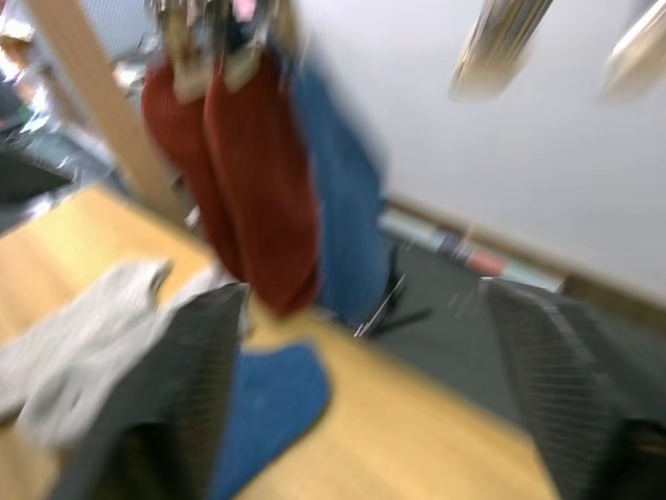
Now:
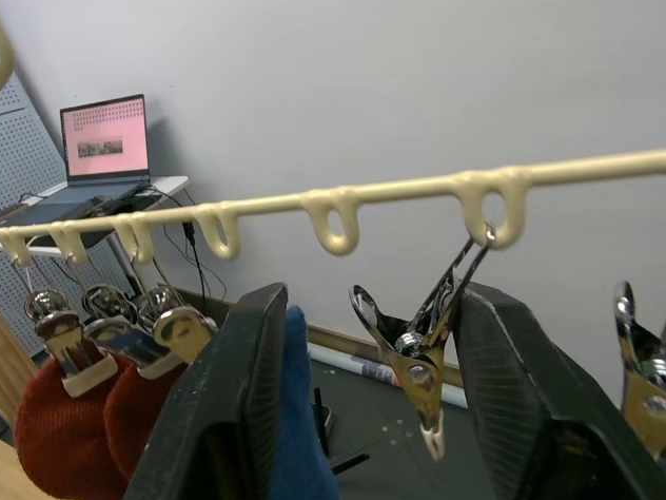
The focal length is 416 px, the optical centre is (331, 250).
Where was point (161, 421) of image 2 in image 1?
on the gripper
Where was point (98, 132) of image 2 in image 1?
out of view
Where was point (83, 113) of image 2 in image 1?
out of view
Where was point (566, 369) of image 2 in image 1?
on the gripper
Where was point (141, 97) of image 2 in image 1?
out of view
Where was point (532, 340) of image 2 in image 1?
on the gripper
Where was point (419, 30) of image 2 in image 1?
out of view
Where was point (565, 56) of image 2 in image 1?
out of view
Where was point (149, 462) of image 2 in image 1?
on the gripper
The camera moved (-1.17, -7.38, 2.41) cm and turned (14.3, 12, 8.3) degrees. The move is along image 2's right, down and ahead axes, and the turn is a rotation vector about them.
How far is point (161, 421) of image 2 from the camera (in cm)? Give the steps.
Match in image 1: it moves with the camera, so can't triangulate
Estimated depth ~ 6.2 cm
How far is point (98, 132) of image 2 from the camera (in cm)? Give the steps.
Match in image 1: out of view, so can't triangulate
Estimated depth ~ 119.7 cm
